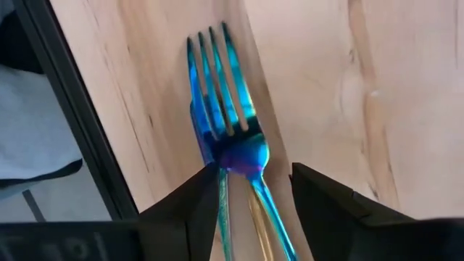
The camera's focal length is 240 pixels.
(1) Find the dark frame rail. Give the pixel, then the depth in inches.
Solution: [72, 109], 5.2 in
